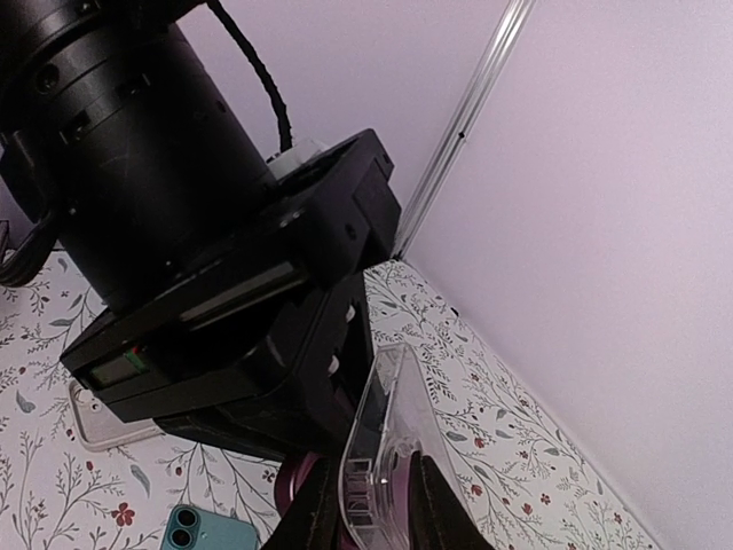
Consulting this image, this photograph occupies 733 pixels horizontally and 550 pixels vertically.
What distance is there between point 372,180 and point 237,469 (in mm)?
310

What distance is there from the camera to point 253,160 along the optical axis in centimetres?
8.8

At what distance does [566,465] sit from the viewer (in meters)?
0.46

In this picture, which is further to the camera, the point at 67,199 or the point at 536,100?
the point at 536,100

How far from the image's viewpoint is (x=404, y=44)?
0.55 meters

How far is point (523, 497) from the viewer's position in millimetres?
387

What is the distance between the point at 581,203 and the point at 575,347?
0.736ft

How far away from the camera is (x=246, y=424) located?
0.08 metres

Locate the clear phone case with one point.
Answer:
(388,446)

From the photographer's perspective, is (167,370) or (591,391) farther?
(591,391)

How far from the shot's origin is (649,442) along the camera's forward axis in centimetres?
43.1

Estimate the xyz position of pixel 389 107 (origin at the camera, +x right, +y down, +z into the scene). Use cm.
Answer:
(3.7, -28.1, 61.9)

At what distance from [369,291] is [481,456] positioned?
1.044 ft

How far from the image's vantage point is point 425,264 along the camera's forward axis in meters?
0.79

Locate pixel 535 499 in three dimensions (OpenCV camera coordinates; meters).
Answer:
(0.204, 0.275, 0.392)

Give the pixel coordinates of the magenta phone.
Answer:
(296, 478)

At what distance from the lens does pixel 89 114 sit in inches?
2.31

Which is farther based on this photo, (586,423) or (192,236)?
(586,423)

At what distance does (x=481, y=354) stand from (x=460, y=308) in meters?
0.12
